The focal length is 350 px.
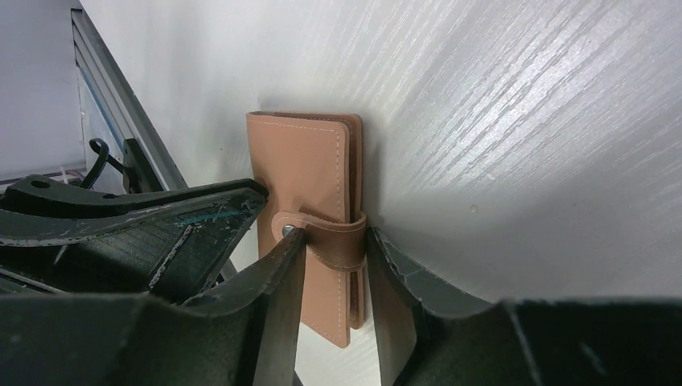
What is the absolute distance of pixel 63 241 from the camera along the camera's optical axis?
0.143m

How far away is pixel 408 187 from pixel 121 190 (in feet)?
1.441

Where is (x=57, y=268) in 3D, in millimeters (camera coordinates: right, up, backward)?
(-124, -33, -152)

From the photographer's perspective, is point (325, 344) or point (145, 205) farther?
point (325, 344)

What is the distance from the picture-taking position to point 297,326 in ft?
0.393

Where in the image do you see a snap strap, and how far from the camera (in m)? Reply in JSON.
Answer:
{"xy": [334, 241], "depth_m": 0.141}

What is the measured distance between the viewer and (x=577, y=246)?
0.096 meters

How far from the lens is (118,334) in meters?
0.032

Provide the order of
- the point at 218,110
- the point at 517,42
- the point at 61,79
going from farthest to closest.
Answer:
1. the point at 61,79
2. the point at 218,110
3. the point at 517,42

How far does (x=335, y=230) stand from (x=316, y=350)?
10.9 cm

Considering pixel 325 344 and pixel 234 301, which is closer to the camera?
pixel 234 301

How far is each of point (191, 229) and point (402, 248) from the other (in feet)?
0.331

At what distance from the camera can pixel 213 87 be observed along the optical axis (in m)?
0.221

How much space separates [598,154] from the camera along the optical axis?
88 mm

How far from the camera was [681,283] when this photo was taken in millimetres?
83

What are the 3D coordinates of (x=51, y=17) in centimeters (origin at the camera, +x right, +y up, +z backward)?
(-37.2, 22.9, -44.6)

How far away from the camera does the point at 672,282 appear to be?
8.4 cm
